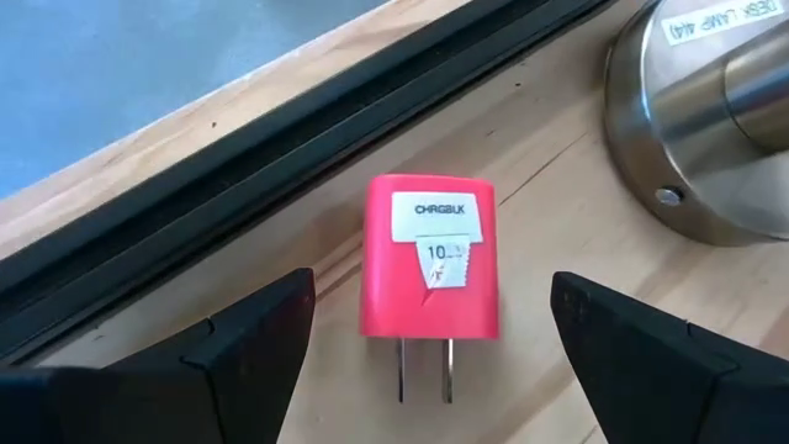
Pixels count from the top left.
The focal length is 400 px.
**Question:** TCP to the small red plug block at [429, 259], side/vertical/depth components? (in centimeters) A rough figure will do.
**Answer:** Left 0cm, up 2cm, back 2cm

